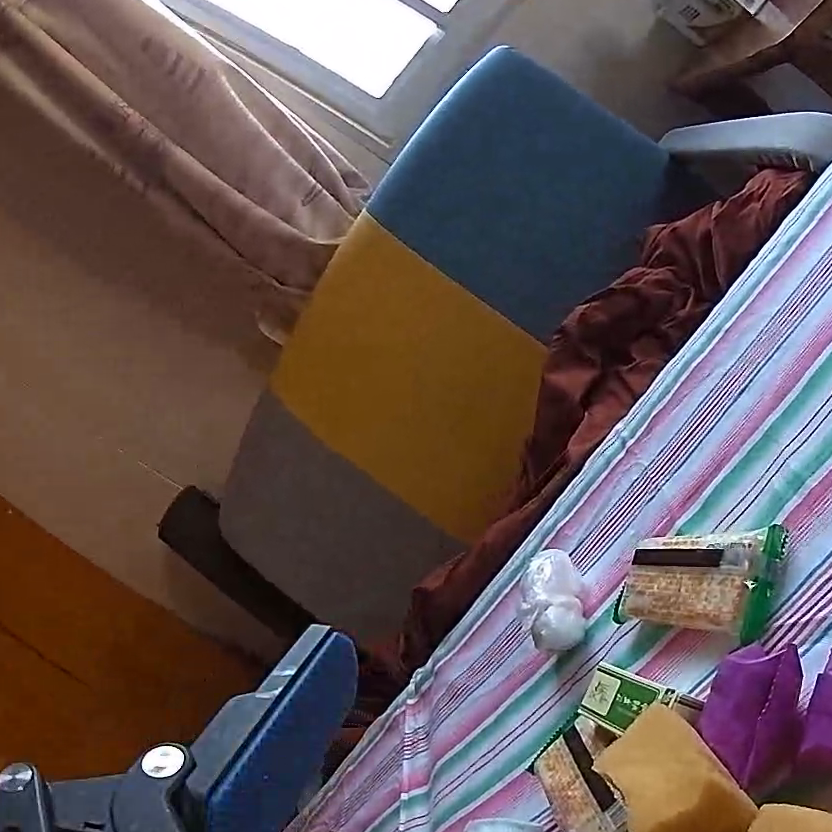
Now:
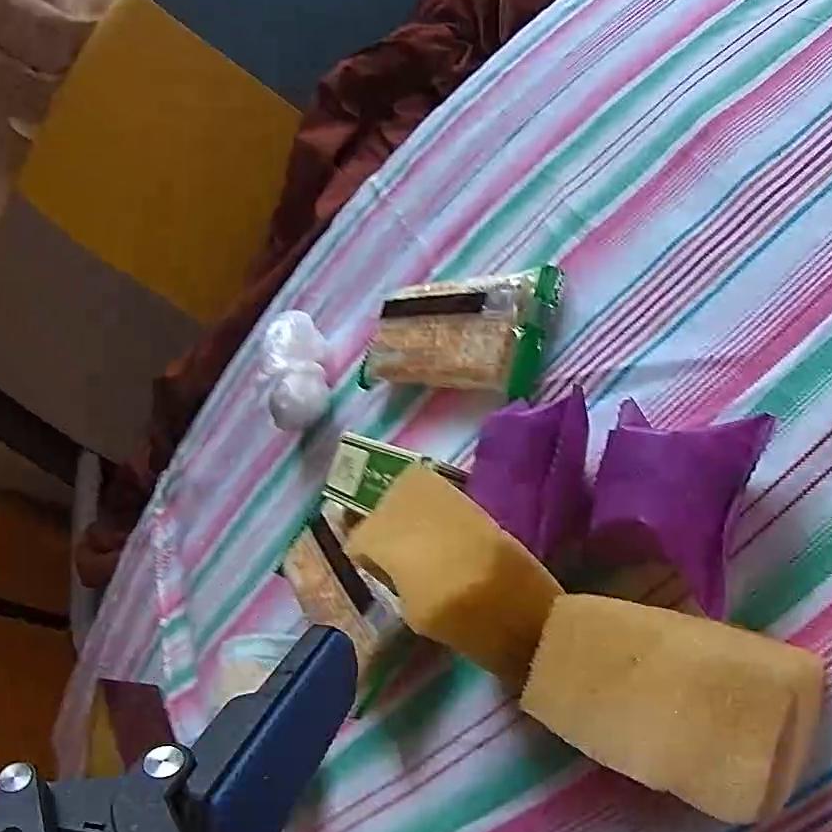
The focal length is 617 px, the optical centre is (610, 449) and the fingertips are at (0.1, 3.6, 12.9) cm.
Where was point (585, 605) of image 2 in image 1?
[783, 812]
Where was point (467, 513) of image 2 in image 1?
[690, 749]
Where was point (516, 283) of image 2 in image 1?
[748, 542]
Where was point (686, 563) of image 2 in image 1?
out of view
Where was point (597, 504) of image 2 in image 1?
[806, 733]
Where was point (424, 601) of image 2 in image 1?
[647, 820]
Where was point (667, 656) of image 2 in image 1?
out of view
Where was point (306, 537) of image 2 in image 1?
[558, 745]
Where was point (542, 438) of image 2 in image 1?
[759, 685]
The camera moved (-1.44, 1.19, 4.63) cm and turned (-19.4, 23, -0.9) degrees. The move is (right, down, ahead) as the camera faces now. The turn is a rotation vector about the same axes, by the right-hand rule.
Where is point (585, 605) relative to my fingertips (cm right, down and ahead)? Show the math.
Same point in image 1: (783, 812)
Lens distortion: too large to triangulate
Estimated depth ≈ 13.7 cm
Right of the camera = (x − centre x) × depth / focal length = (585 − 610) × 13.7 / 617 = -0.6 cm
Down from the camera = (y − centre y) × depth / focal length = (605 − 449) × 13.7 / 617 = 3.5 cm
From the fingertips = (right, down, depth) − fingertips = (-0.6, 3.5, 13.7) − (0.1, 3.6, 12.9) = (-0.7, -0.1, 0.8) cm
Is that point where the fingertips would close? maybe
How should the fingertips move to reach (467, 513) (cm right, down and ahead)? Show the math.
Same point in image 1: (690, 749)
Lens distortion: too large to triangulate
Estimated depth ≈ 15.4 cm
Right of the camera = (x − centre x) × depth / focal length = (467 − 610) × 15.4 / 617 = -3.6 cm
Down from the camera = (y − centre y) × depth / focal length = (513 − 449) × 15.4 / 617 = 1.6 cm
From the fingertips = (right, down, depth) − fingertips = (-3.6, 1.6, 15.4) − (0.1, 3.6, 12.9) = (-3.7, -2.0, 2.5) cm
Is that point where the fingertips would close? no
